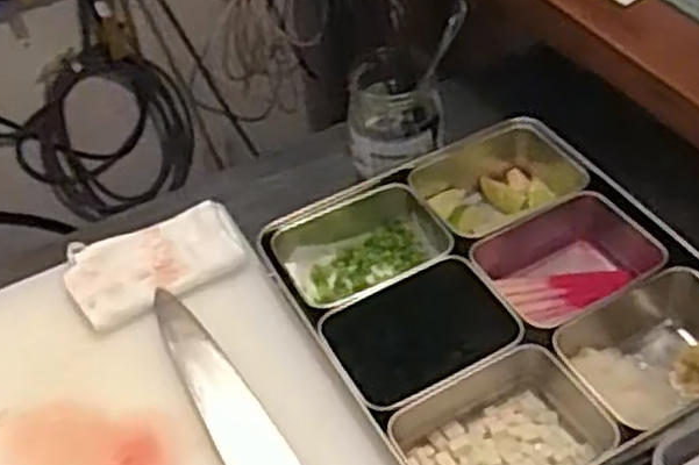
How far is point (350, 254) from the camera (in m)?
0.741
